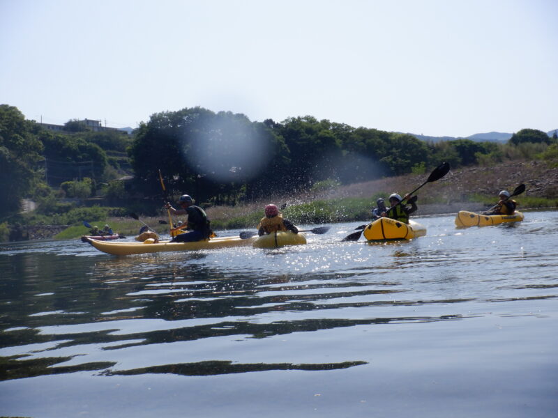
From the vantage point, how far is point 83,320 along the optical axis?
529cm

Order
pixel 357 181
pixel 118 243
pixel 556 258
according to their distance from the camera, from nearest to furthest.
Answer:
pixel 556 258 → pixel 118 243 → pixel 357 181

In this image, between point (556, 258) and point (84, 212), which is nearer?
point (556, 258)

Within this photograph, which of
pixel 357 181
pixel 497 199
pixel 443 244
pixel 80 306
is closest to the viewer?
pixel 80 306

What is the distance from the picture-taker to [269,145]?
50.5m

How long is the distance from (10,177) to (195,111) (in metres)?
16.1

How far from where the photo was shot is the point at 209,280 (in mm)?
7820

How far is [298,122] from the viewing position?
5809cm

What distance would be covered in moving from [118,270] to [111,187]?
4603 centimetres

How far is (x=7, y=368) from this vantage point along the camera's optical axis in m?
3.63

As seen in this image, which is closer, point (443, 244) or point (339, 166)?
point (443, 244)

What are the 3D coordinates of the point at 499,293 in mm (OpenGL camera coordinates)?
(1935, -745, -5172)

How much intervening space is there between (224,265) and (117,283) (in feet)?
6.74

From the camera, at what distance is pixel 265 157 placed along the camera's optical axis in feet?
164

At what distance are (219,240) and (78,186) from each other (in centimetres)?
4726

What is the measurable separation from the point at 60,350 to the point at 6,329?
130 centimetres

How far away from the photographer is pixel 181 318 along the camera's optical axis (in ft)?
16.4

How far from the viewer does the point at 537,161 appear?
32375 mm

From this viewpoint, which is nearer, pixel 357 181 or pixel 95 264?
pixel 95 264

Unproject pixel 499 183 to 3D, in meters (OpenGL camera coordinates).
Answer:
(11.25, 1.30, -30.06)

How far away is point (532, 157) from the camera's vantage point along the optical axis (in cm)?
3453

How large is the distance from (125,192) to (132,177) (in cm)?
269

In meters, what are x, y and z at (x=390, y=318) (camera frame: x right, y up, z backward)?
(0.84, -0.81, -4.39)
